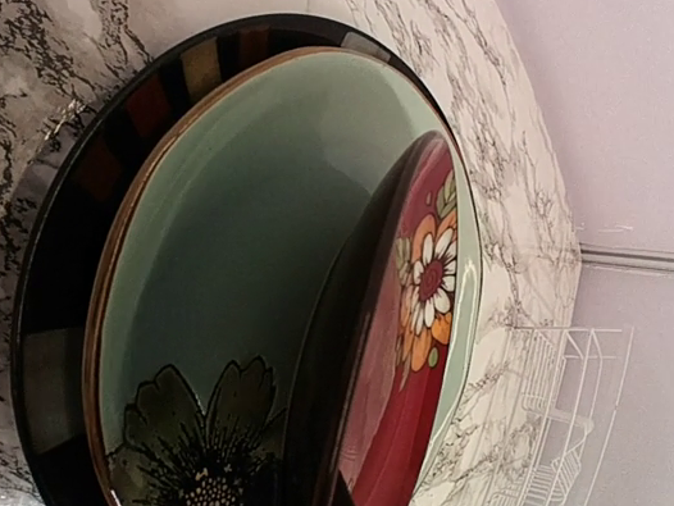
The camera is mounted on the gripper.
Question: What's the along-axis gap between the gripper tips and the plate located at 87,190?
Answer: Something like 0.017 m.

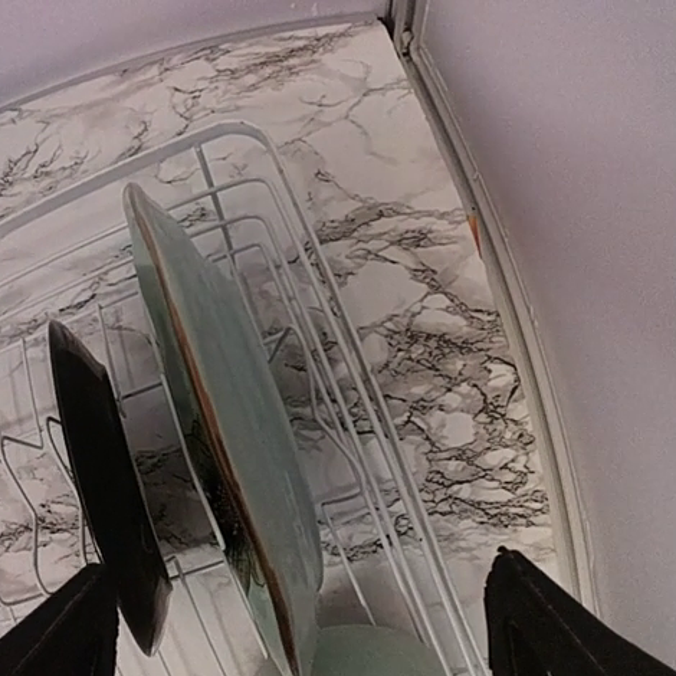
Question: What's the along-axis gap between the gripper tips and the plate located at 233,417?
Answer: Something like 0.022 m.

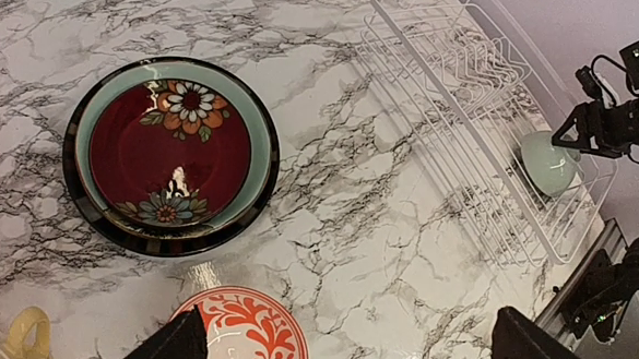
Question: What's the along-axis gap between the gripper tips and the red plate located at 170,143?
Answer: Something like 0.238 m.

